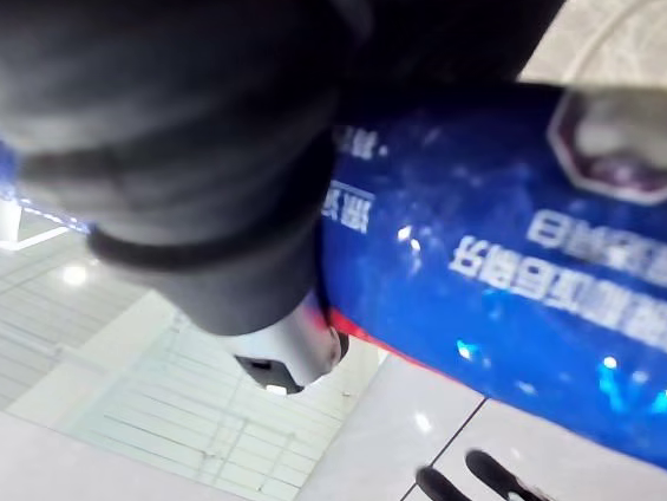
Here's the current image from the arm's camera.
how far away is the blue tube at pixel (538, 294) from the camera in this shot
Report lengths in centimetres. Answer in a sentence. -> Seen from the camera, the blue tube at pixel (538, 294) lies at a depth of 5.7 cm.
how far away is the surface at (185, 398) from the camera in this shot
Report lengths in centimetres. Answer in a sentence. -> Seen from the camera, the surface at (185, 398) lies at a depth of 65.6 cm.
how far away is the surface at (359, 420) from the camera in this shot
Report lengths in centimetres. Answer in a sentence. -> Seen from the camera, the surface at (359, 420) lies at a depth of 65.0 cm.
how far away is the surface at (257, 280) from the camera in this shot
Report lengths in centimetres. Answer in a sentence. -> Seen from the camera, the surface at (257, 280) lies at a depth of 7.7 cm.
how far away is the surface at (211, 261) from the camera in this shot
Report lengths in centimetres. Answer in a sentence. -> Seen from the camera, the surface at (211, 261) lies at a depth of 7.1 cm.
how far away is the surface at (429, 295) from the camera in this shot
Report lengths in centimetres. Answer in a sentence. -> Seen from the camera, the surface at (429, 295) lies at a depth of 7.0 cm.
